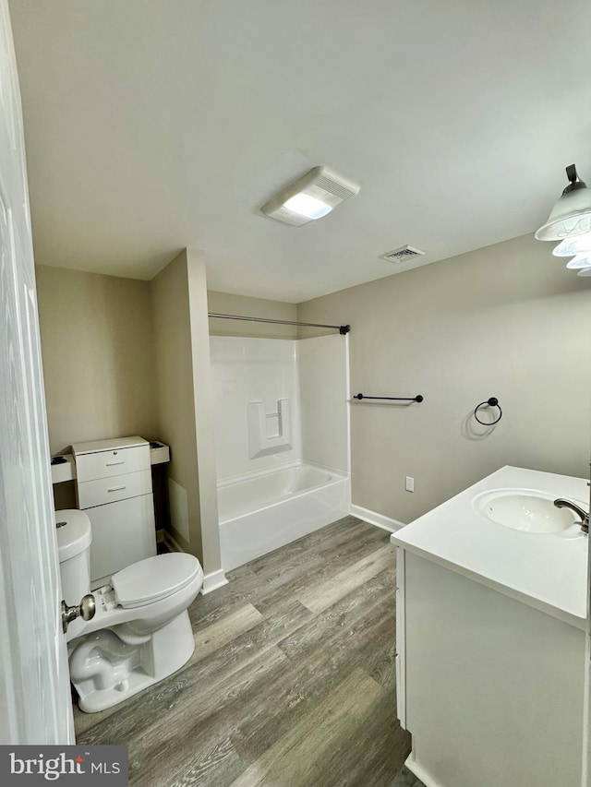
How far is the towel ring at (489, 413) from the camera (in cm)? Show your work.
Edge pixels: (489, 397), (489, 427)
True span: about 19.6 cm
Span in pixels = 427 - 397 = 30 px
Focal length: about 310 px
Distance from the camera = focal length * true span / span in pixels = 310 * 19.6 / 30 = 202.5 cm
